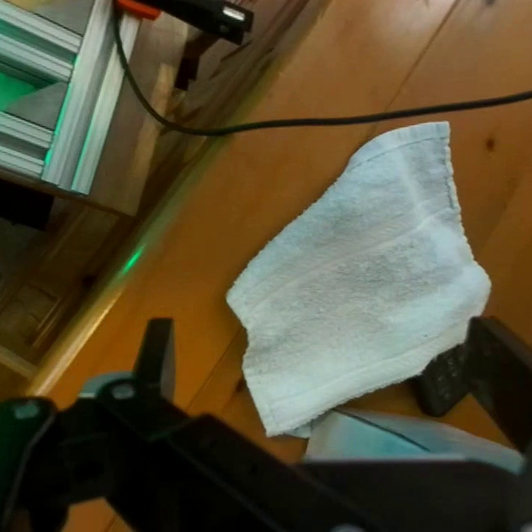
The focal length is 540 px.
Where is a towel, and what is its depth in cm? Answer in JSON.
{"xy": [357, 281], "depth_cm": 37.9}
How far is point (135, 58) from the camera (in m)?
0.43
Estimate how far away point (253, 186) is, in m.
0.36
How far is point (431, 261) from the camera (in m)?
0.38
